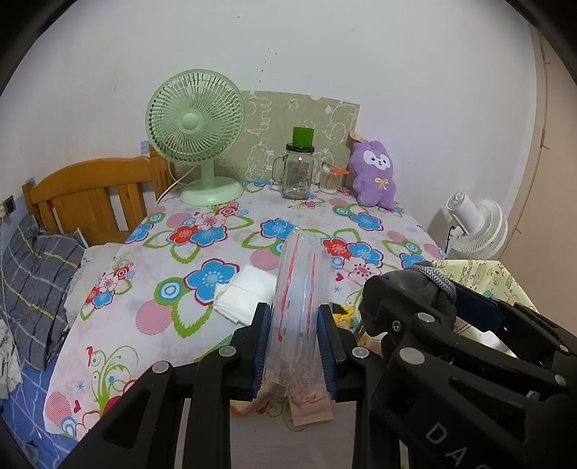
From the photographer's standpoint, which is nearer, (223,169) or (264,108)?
(264,108)

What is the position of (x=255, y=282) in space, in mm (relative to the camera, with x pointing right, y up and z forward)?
(-46, -39, 282)

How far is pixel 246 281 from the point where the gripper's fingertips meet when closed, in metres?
0.160

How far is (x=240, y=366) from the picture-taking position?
0.238ft

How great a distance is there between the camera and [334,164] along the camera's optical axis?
65.8cm

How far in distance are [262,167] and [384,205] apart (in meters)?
0.380

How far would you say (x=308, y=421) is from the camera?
0.542 feet

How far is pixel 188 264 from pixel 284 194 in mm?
323

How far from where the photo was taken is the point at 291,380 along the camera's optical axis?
0.346 feet

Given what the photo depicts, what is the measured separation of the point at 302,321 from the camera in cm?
10.8

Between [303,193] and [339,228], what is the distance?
6.03 inches

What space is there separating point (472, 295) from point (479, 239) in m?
0.762

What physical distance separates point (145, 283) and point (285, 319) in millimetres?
286

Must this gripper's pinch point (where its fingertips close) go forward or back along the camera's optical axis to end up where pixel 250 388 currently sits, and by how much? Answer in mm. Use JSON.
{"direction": "back", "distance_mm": 66}

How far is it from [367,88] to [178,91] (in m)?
0.526

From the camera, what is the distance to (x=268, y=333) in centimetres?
10.3

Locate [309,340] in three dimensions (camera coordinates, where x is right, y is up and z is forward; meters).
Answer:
(0.010, -0.046, 0.108)

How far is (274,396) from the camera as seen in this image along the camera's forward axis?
19.0cm

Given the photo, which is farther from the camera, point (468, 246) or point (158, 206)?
point (468, 246)

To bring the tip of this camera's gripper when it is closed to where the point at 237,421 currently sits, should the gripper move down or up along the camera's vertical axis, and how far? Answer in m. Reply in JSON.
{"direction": "down", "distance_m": 0.127}

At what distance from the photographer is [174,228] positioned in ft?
1.353

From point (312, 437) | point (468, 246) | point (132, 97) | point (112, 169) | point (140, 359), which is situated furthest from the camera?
point (468, 246)

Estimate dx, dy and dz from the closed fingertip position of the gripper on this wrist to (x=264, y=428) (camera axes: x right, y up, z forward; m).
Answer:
(-0.025, -0.131, 0.030)

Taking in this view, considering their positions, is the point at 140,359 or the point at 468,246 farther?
the point at 468,246

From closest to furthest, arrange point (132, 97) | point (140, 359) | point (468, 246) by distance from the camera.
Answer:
point (140, 359) → point (132, 97) → point (468, 246)

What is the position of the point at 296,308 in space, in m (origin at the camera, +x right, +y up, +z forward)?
(0.003, -0.029, 0.110)

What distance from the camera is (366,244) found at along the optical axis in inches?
16.82
